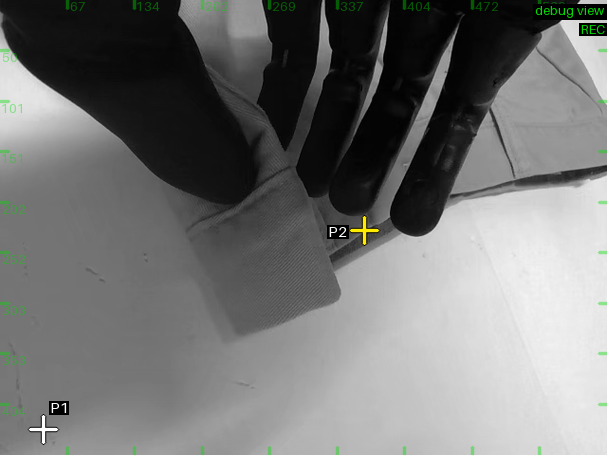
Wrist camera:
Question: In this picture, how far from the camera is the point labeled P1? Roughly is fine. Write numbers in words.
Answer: Four inches

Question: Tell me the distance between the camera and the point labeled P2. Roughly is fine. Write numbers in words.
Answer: Seven inches

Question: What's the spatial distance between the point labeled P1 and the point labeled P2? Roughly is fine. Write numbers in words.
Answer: Five inches

